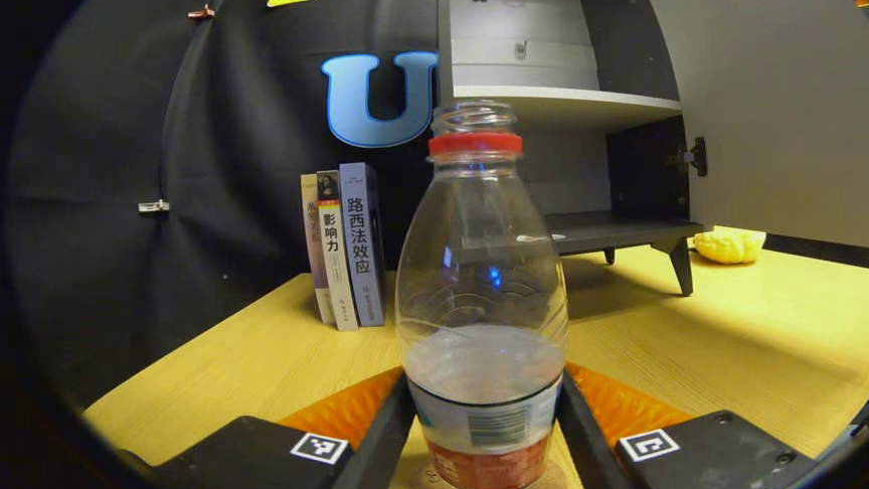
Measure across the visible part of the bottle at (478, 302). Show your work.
True size: about 5.8 cm
Opposite edges: (395, 307), (565, 298)
Size in the image = sqrt((565 - 395)^2 + (307 - 298)^2) = 170 px
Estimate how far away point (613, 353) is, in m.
0.308
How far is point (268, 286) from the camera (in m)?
0.740
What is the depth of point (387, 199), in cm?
78.0
